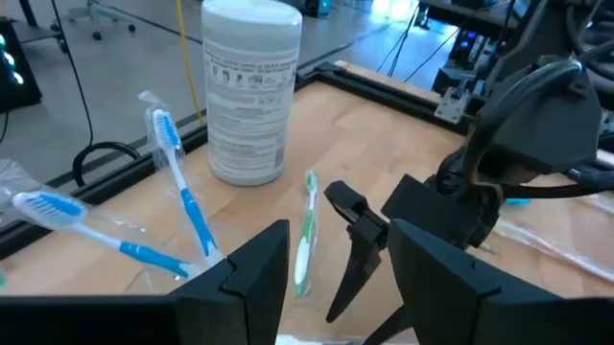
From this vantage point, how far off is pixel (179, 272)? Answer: Around 24.3 cm.
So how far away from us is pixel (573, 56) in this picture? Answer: Around 26.4 cm.
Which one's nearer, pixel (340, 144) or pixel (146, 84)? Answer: Pixel (340, 144).
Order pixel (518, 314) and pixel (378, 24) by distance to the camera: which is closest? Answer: Pixel (518, 314).
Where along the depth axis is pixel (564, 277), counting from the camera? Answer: Around 37.9 cm.
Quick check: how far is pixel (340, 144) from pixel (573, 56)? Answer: Around 32.8 cm.
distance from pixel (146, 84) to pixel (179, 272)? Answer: Around 244.3 cm.
